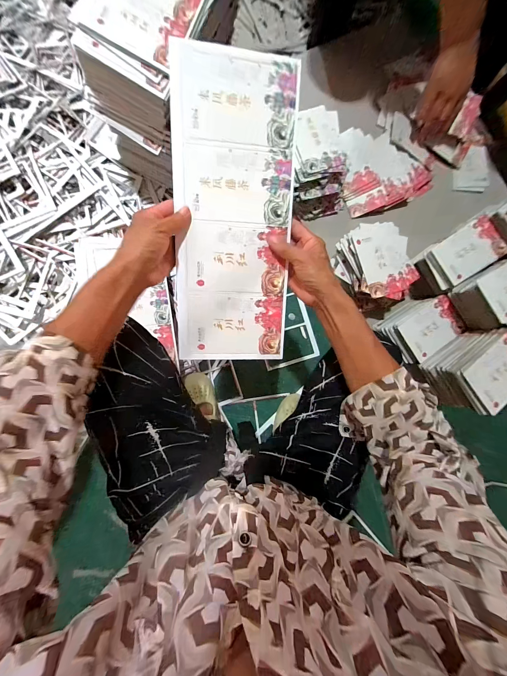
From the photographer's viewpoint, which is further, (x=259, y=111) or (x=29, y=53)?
(x=29, y=53)

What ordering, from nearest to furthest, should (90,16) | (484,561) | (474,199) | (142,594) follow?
1. (484,561)
2. (142,594)
3. (90,16)
4. (474,199)

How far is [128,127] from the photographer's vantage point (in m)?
0.499

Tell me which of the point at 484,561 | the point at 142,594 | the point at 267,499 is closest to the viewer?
the point at 484,561

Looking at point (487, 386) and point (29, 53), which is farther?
point (29, 53)

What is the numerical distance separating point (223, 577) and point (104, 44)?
759 millimetres

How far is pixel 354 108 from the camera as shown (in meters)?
0.618

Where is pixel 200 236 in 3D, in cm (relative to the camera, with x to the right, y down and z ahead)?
(-7.2, -13.8, 32.7)

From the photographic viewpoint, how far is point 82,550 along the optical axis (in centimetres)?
56.5

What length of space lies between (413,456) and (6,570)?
0.358 metres

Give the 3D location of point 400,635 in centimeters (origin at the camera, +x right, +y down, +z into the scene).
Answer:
(10.1, 20.4, 16.4)

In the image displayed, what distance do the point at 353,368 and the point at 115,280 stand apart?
0.317 m

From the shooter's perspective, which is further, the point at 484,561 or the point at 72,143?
the point at 72,143

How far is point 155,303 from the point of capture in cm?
58.1

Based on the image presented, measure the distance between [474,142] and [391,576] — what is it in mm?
969

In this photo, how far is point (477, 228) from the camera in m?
0.482

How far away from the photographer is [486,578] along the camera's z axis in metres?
0.165

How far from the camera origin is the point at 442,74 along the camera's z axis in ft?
1.593

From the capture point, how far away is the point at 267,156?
1.041ft

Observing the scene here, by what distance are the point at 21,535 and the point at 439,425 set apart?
412 mm

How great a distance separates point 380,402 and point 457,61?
0.685 metres

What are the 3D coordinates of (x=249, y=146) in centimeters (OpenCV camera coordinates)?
(-0.5, -25.0, 31.3)

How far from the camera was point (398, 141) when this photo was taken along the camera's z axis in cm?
57.6
